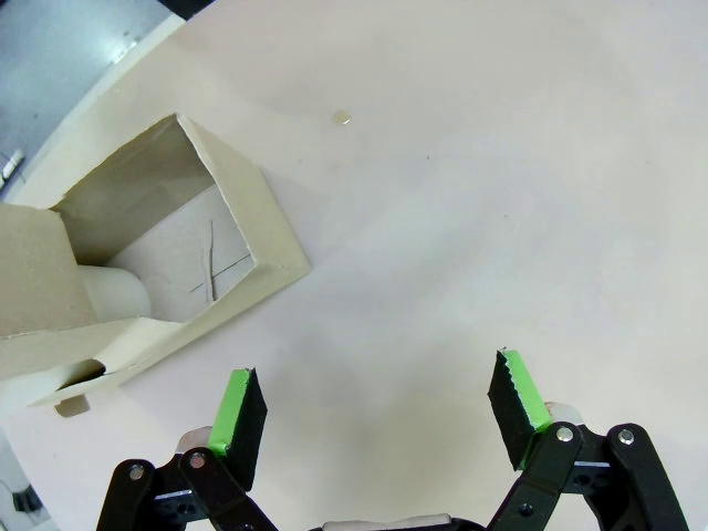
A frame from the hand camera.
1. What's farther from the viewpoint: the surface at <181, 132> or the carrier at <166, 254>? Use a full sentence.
In terms of distance to the camera, between the surface at <181, 132> and the carrier at <166, 254> the larger belongs to the carrier at <166, 254>.
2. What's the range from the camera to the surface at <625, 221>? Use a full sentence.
The surface at <625, 221> is at a depth of 8.7 inches.
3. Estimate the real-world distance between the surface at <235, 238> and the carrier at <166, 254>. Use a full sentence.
The actual distance between the surface at <235, 238> and the carrier at <166, 254> is close to 2.2 inches.
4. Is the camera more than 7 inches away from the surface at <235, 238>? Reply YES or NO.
YES
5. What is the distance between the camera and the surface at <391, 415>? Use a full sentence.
The estimated depth of the surface at <391, 415> from the camera is 9.2 inches.
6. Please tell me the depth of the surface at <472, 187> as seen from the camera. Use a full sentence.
The image puts the surface at <472, 187> at a depth of 9.3 inches.
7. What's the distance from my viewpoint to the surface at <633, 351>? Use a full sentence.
From the viewpoint of this photo, the surface at <633, 351> is 8.5 inches away.
